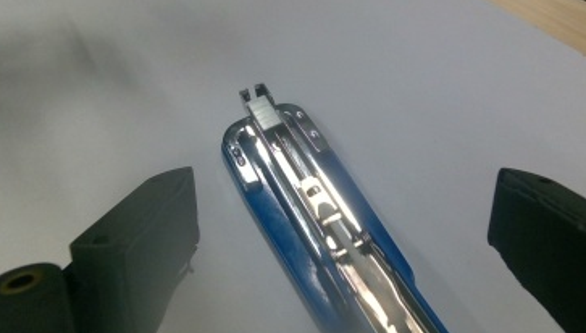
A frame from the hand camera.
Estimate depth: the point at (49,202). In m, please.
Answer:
Looks like 0.215 meters.
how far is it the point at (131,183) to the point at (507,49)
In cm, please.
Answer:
I get 27.6 centimeters.
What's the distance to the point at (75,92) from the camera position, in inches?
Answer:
I'd estimate 10.7 inches.
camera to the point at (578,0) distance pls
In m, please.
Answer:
Maybe 0.310 meters.
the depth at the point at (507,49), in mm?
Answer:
Depth: 250 millimeters.
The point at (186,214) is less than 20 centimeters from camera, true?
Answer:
yes
